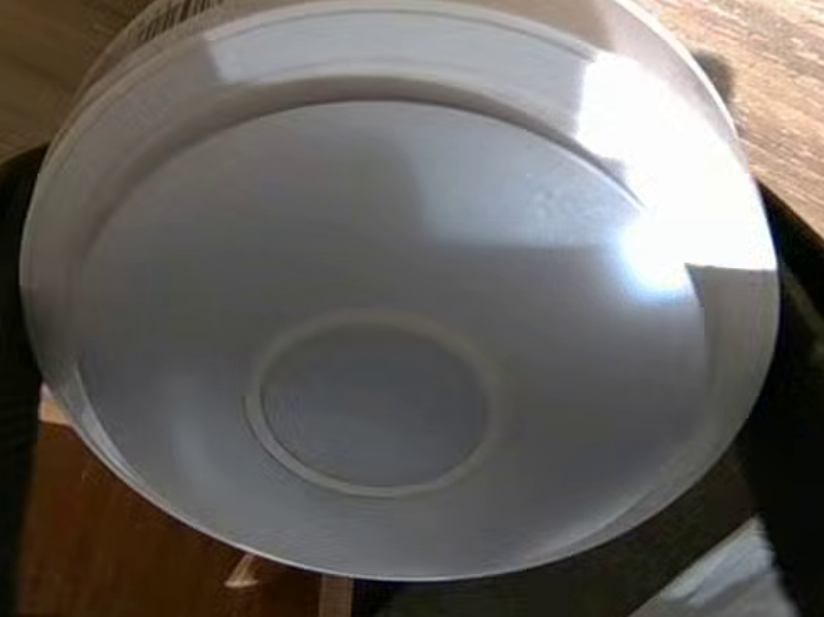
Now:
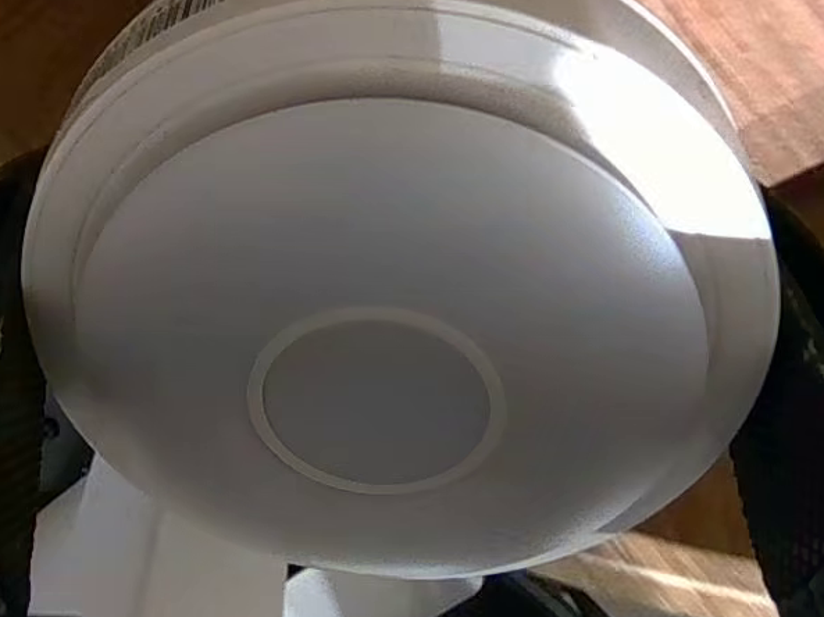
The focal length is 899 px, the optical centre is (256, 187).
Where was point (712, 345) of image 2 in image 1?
on the gripper
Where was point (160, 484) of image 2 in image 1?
on the gripper
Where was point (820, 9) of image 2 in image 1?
hidden
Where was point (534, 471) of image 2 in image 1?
on the gripper
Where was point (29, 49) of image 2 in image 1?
out of view
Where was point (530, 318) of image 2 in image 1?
on the gripper
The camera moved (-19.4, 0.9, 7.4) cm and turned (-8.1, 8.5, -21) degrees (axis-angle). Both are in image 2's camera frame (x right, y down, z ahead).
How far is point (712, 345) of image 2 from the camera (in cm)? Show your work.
Match in image 1: it moves with the camera, so can't triangulate
Depth ≈ 8.1 cm
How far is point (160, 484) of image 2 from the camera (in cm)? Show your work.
Match in image 1: it moves with the camera, so can't triangulate
Depth ≈ 9.9 cm
